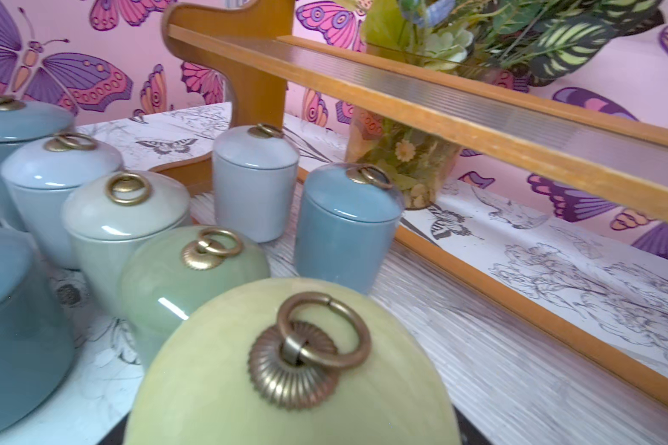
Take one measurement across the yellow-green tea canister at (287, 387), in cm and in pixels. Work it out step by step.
Physical span ≈ 7.8 cm
Endpoints: (140, 387), (444, 387)
Apparent span = 444 - 140 = 304 px
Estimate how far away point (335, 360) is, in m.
0.068
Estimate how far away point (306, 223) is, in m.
0.212
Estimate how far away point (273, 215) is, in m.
0.255
